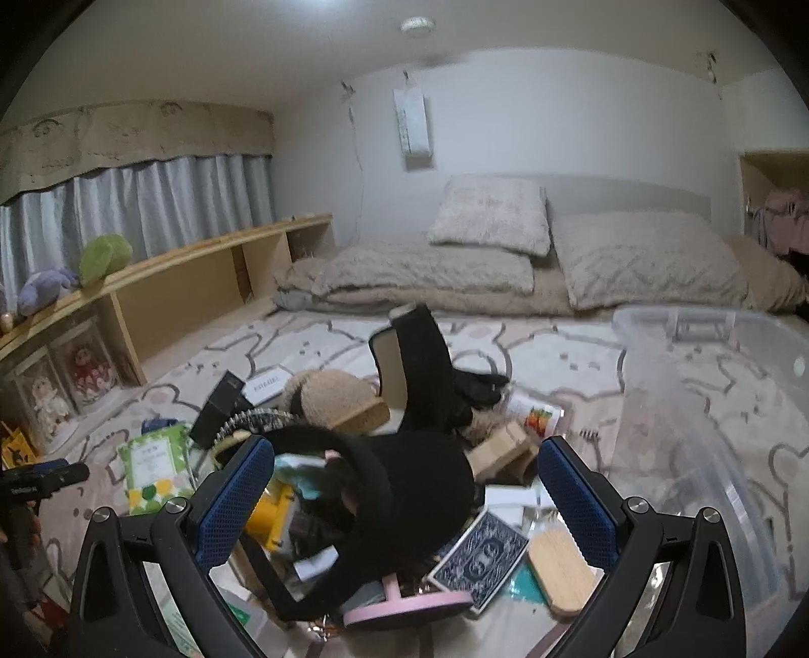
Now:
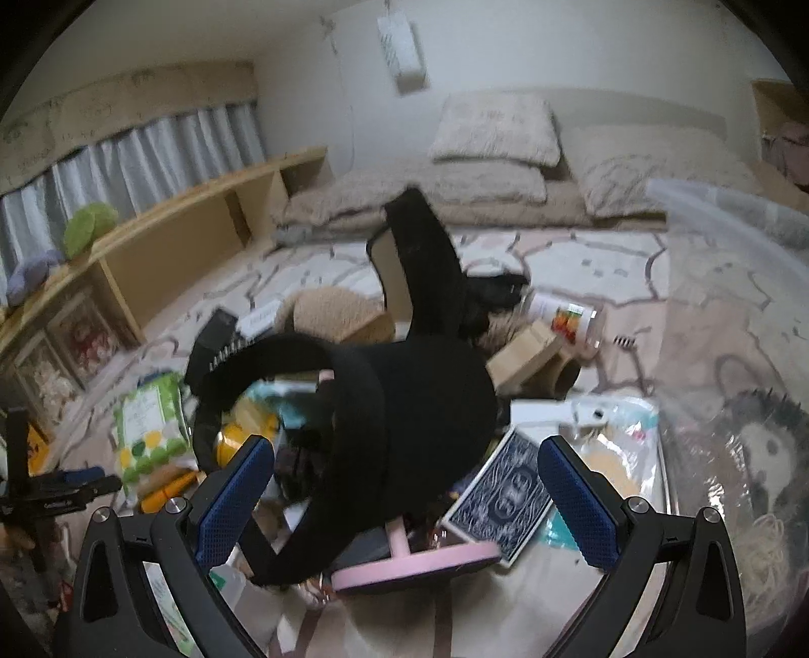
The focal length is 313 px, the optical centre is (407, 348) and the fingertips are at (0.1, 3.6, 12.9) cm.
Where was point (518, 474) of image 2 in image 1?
[488, 544]
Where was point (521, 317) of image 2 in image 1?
[500, 413]
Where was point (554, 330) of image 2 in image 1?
[527, 427]
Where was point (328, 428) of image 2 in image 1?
[337, 500]
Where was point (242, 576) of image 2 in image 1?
[265, 613]
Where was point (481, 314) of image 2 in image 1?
[466, 410]
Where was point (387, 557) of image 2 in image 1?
[383, 600]
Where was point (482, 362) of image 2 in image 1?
[464, 455]
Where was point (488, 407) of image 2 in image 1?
[467, 490]
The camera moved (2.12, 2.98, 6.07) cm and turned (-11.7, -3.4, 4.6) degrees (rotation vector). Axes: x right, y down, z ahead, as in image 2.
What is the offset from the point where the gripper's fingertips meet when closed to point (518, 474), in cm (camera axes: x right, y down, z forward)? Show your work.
Match in image 1: (488, 544)
Lens distortion: too large to triangulate
Depth by eye ≈ 19.7 cm
Right of the camera ≈ 7.7 cm
Down from the camera ≈ 8.8 cm
From the fingertips = (right, down, depth) − fingertips = (7.7, 8.8, 19.7) − (0.1, 3.6, 12.9) = (7.6, 5.2, 6.8) cm
Between the fingers? no
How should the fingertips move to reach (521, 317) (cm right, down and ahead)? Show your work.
Match in image 1: (500, 413)
Lens distortion: too large to triangulate
Depth by eye ≈ 32.5 cm
Right of the camera ≈ 12.5 cm
Down from the camera ≈ -3.4 cm
From the fingertips = (right, down, depth) − fingertips = (12.5, -3.4, 32.5) − (0.1, 3.6, 12.9) = (12.4, -7.0, 19.6) cm
Between the fingers? no
